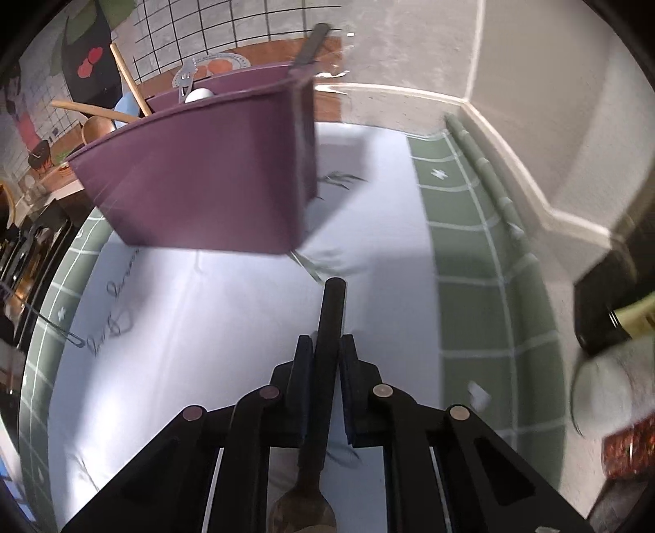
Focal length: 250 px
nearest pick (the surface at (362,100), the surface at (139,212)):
The surface at (139,212).
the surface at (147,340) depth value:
133 mm.
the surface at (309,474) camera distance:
85 mm.
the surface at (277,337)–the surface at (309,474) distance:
75 mm.
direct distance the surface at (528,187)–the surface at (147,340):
276 mm.
